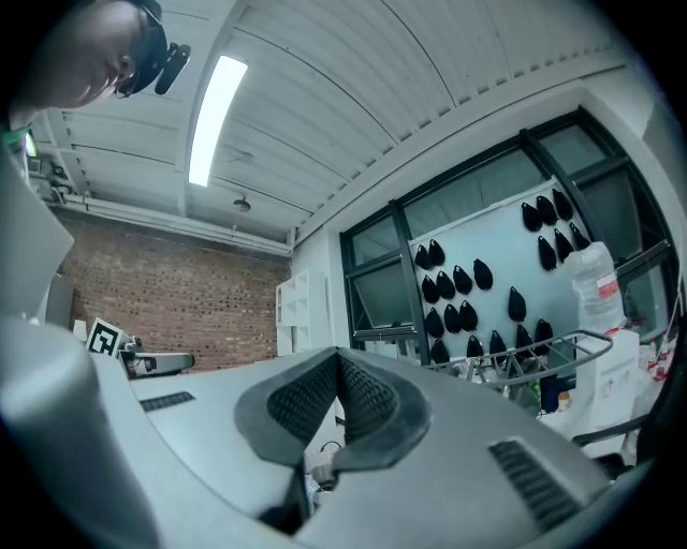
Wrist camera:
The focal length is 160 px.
Taking depth into account, point <243, 270> and point <254, 238> are fifty-eight centimetres apart.
The distance between the lens and point <364, 139> is one hundred forty centimetres.
From where the picture was taken, point <254, 238> is about two hundred twenty-seven centimetres away.
Point <235, 322> lies at roughly two hundred eleven centimetres from the camera.
